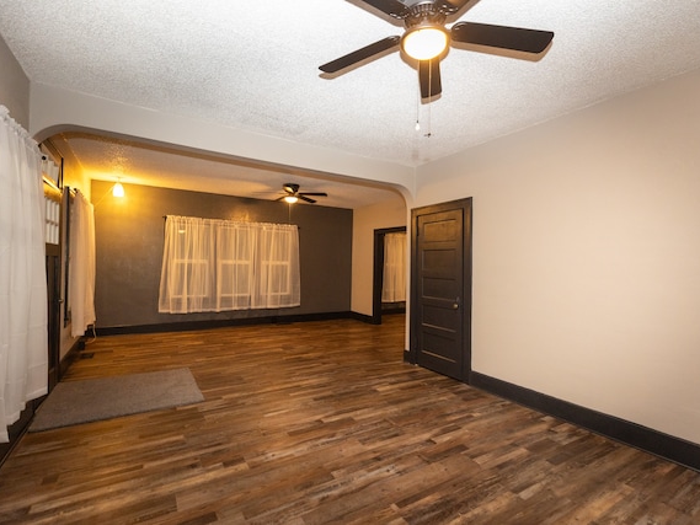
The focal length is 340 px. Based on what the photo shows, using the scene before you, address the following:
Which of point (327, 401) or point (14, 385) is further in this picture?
point (327, 401)

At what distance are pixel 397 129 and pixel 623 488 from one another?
11.0 feet

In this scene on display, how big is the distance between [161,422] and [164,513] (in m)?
1.25

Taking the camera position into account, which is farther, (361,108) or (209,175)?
(209,175)

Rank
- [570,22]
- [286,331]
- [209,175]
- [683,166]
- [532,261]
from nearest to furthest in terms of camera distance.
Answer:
[570,22]
[683,166]
[532,261]
[209,175]
[286,331]

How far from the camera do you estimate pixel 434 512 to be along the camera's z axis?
1.89m

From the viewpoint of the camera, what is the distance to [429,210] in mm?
4456

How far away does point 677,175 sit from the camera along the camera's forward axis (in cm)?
238

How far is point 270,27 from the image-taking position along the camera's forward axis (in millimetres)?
2028

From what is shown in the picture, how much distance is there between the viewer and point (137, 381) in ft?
12.9

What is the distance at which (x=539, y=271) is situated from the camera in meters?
3.28

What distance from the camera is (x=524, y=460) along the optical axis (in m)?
2.40

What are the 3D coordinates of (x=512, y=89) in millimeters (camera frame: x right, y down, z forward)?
(1277, -1359, 2649)

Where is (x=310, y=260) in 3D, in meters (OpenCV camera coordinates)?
(-0.94, -0.06, 8.30)

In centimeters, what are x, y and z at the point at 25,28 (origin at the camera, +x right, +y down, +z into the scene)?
(-194, -140, 211)

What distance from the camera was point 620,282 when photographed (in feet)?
8.84

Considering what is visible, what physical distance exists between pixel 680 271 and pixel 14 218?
431cm

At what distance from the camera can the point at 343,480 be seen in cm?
218

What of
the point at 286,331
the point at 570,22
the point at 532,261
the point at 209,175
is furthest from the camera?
the point at 286,331

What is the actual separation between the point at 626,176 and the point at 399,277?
6995 mm

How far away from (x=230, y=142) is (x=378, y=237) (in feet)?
15.7

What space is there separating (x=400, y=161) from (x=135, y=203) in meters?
5.06

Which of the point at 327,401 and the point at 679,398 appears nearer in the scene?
the point at 679,398
